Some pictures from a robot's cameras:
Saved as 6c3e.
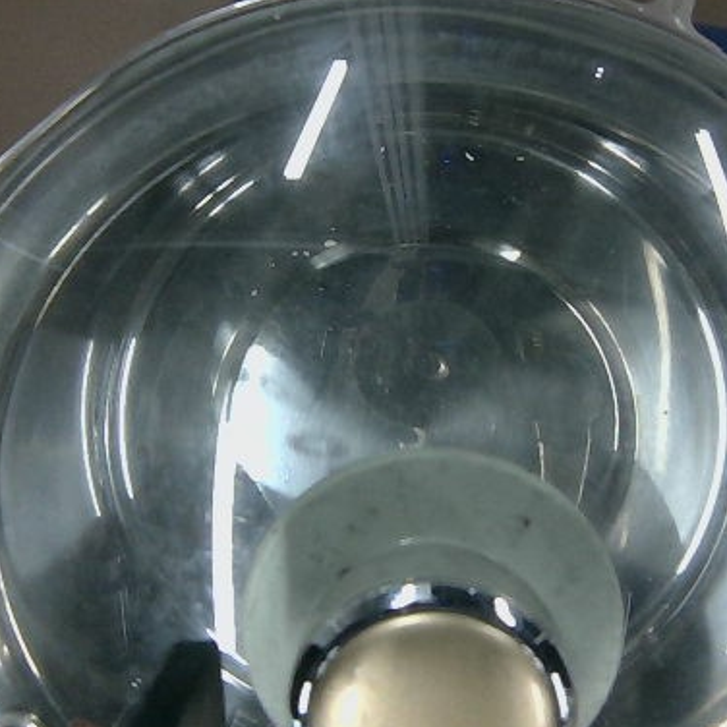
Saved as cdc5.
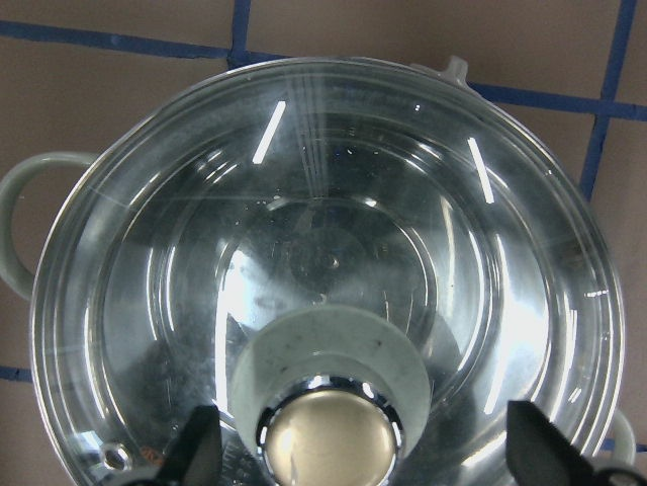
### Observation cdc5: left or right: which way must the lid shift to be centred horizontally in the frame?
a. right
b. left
b

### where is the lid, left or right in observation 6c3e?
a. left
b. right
b

